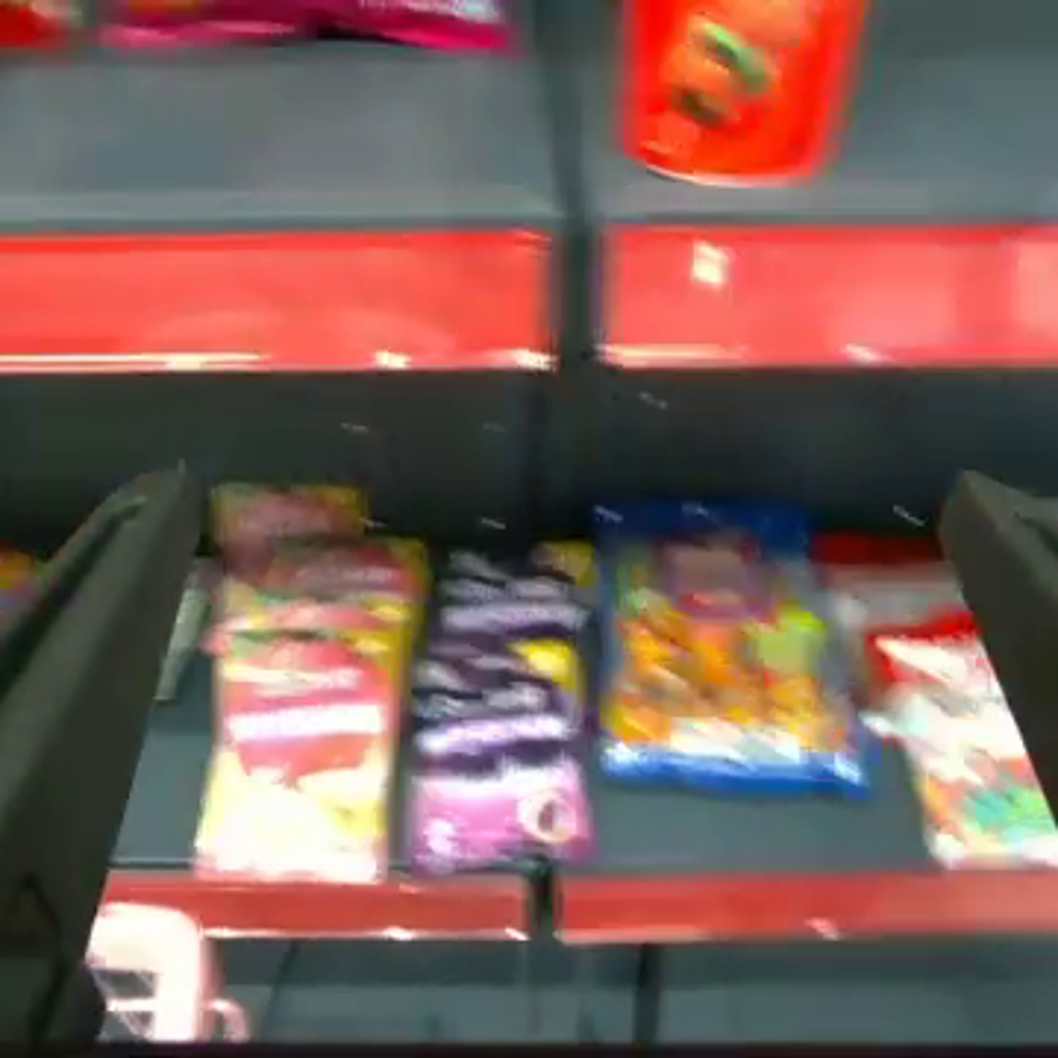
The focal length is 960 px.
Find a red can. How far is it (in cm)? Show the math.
Position in the image: (745, 83)
Edges: (633, 91), (844, 91)
Apparent size = 844 − 633 = 211 px
Actual size ≈ 6.3 cm
Depth = focal length × actual size / apparent size = 960 × 6.3 / 211 = 28.7 cm
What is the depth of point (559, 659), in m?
0.651
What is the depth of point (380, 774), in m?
0.589
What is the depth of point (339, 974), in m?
0.912
